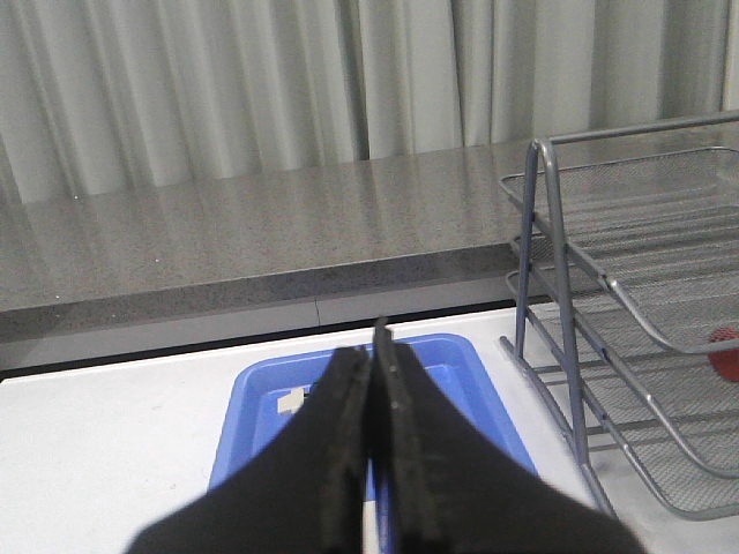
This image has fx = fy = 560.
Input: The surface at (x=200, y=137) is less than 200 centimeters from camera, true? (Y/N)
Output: Y
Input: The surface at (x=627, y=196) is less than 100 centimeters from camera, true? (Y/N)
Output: Y
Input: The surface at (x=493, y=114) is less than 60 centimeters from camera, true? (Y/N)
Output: N
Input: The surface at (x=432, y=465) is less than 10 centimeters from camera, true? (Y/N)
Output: Y
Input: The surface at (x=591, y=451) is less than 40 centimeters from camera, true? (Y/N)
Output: N
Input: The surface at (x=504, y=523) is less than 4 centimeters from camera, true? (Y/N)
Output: N
